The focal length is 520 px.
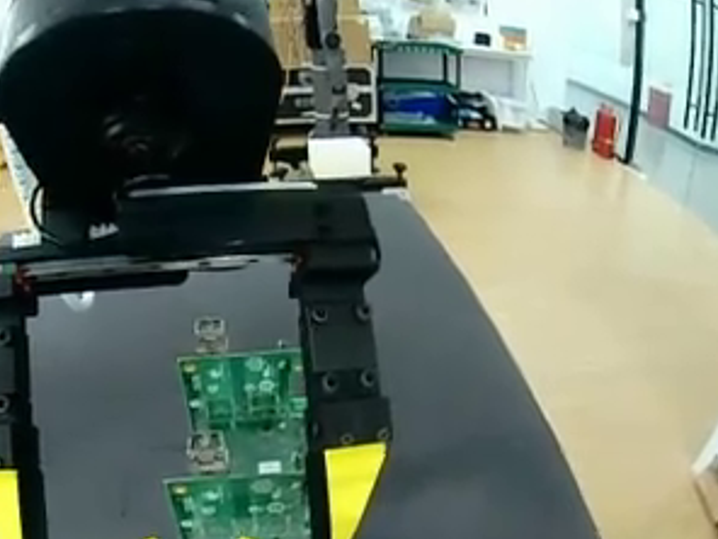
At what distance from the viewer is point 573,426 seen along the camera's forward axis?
4.670 ft

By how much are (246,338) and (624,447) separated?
1.342 meters

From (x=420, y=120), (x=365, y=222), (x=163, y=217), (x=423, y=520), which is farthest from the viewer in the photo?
(x=420, y=120)

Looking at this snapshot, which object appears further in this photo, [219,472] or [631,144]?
[631,144]

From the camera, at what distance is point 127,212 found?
14.0cm

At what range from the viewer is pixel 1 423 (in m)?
0.117

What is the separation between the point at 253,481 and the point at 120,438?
24.6cm

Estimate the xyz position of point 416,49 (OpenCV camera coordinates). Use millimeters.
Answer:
(548, -1781, 3916)

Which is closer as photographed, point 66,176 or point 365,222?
point 66,176

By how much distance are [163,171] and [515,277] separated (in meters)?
2.138

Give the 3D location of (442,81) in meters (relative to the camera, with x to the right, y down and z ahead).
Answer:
(0.768, -1.580, 4.110)

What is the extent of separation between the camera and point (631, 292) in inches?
83.49

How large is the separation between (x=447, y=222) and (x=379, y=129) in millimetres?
1519

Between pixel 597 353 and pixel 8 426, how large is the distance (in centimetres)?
191.3

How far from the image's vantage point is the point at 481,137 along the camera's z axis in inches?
157.39

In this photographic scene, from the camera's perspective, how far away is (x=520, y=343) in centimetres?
175.7

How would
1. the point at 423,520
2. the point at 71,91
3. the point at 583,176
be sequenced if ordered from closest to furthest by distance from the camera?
the point at 71,91 → the point at 423,520 → the point at 583,176

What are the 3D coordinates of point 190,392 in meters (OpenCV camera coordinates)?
(-0.084, 0.061, 0.242)

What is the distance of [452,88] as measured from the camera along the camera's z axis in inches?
157.65

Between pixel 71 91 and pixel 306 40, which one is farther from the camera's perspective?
pixel 306 40

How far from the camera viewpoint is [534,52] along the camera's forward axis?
4243 millimetres

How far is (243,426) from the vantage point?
259 mm

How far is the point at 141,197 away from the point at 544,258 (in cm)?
236.6
